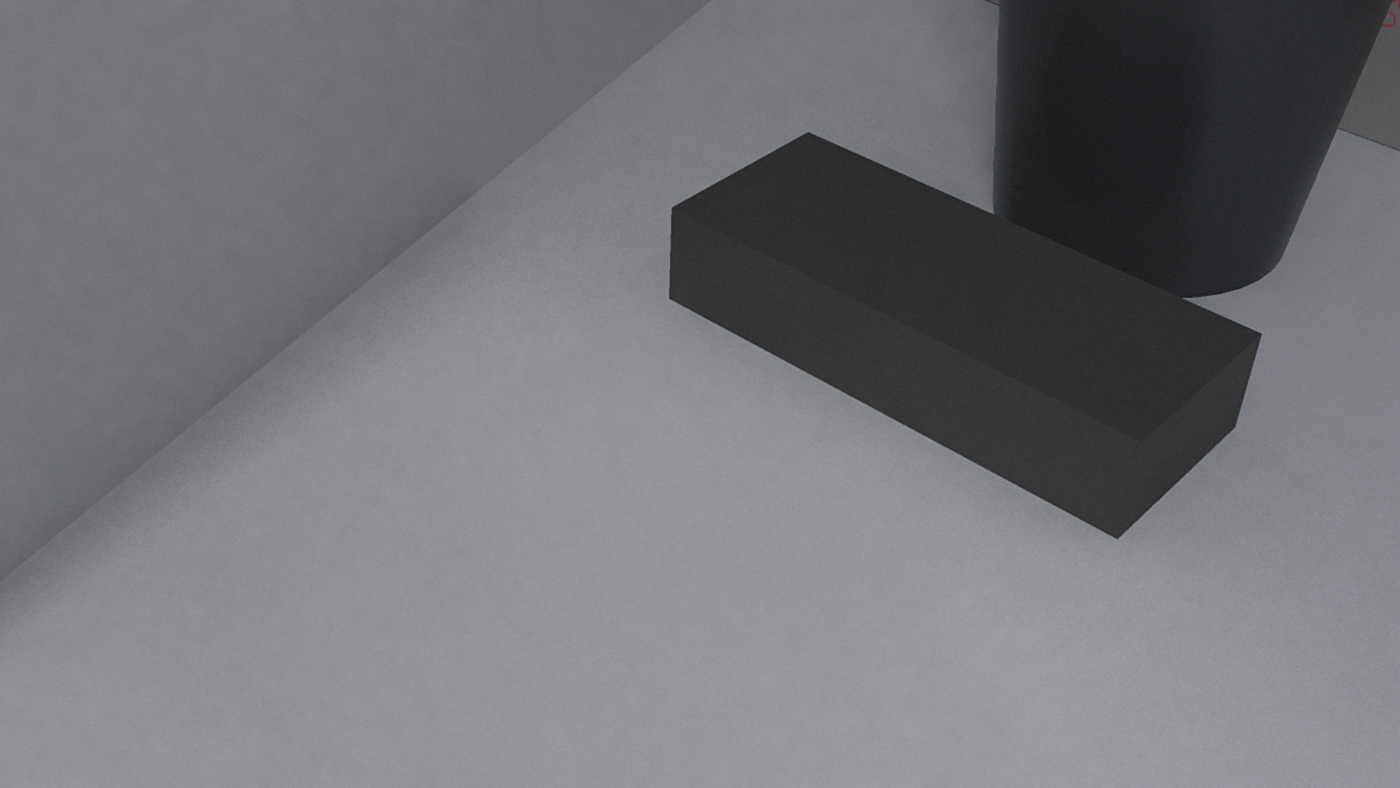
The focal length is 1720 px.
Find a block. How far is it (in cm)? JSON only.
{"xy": [964, 327], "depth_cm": 27.4}
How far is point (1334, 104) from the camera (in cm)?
29.8
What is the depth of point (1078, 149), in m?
0.30
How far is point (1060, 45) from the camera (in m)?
0.29
